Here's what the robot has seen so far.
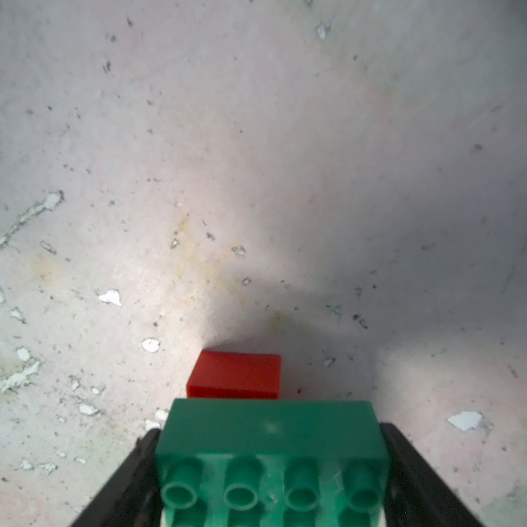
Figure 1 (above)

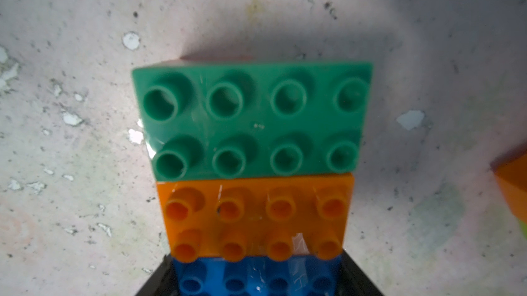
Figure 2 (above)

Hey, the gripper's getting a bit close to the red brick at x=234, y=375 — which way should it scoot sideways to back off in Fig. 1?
right
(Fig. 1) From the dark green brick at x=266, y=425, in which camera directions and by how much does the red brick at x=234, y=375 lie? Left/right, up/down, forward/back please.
1.1 cm left; 0.4 cm up; 2.6 cm forward
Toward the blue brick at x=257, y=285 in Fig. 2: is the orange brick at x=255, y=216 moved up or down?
down
